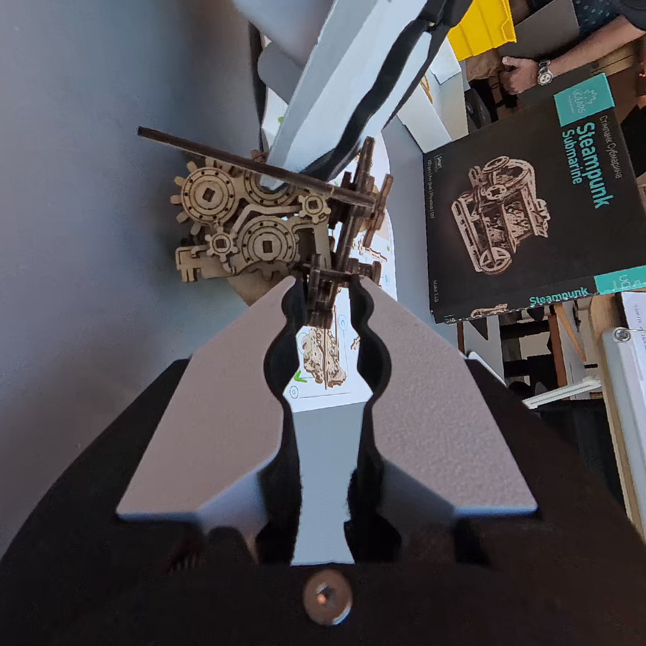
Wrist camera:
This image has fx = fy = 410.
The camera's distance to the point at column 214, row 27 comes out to two hundred six millimetres.
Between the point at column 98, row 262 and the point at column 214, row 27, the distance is one hundred forty-eight millimetres.
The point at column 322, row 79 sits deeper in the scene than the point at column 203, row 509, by fifty-nine millimetres.
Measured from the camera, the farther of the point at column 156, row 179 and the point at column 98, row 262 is the point at column 156, row 179.
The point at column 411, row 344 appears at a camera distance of ninety-nine millimetres.
